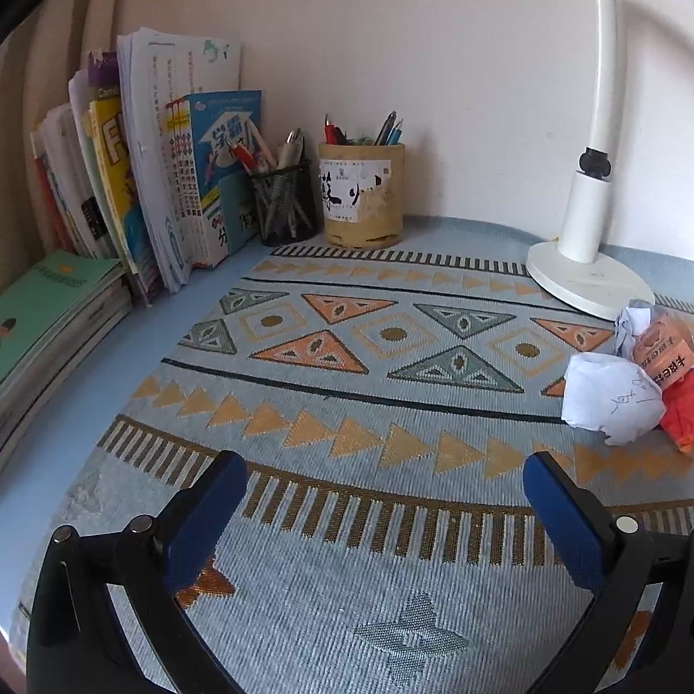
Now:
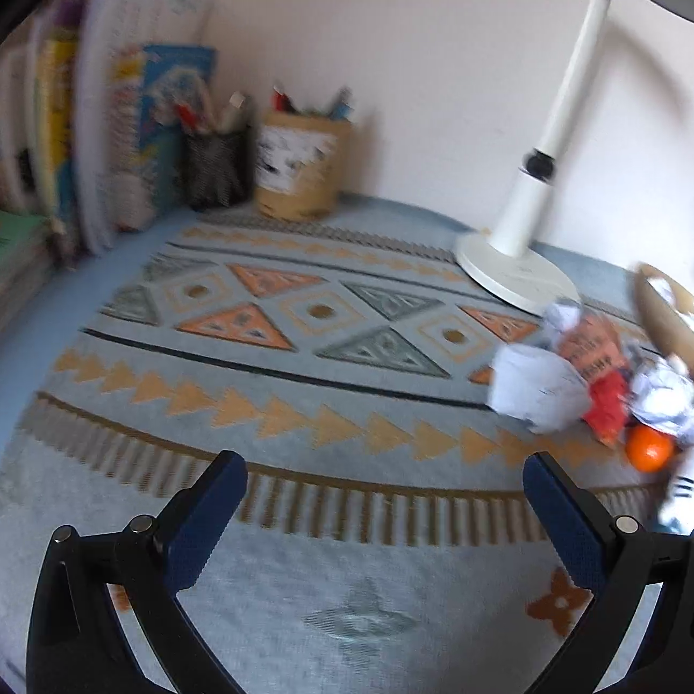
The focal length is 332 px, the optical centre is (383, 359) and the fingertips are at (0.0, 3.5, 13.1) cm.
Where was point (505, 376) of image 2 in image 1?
[575, 386]
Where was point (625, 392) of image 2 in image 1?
out of view
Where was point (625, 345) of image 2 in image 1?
out of view
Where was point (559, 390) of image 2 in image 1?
[631, 397]
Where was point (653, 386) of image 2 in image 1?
out of view
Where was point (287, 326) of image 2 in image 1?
[360, 350]
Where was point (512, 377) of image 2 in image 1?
[582, 387]
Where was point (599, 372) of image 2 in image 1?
[672, 374]
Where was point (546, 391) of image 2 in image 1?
[618, 400]
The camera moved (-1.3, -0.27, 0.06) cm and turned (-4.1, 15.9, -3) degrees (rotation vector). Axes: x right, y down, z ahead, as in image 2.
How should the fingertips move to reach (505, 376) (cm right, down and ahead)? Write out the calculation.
Same point in image 1: (575, 386)
Lens distortion: too large to triangulate
Estimated depth ≈ 18.5 cm
Right of the camera ≈ 7.2 cm
Down from the camera ≈ 1.0 cm
Offset = (right, down, depth) - fingertips = (7.2, 1.0, 18.5) - (0.0, 3.5, 13.1) = (7.2, -2.5, 5.4) cm
Between the fingers? no
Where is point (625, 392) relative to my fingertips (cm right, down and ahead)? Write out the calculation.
Same point in image 1: out of view, so can't triangulate
Estimated depth ≈ 20.3 cm
Right of the camera ≈ 18.5 cm
Down from the camera ≈ 2.5 cm
Offset = (right, down, depth) - fingertips = (18.5, 2.5, 20.3) - (0.0, 3.5, 13.1) = (18.5, -1.0, 7.2) cm
Between the fingers? no
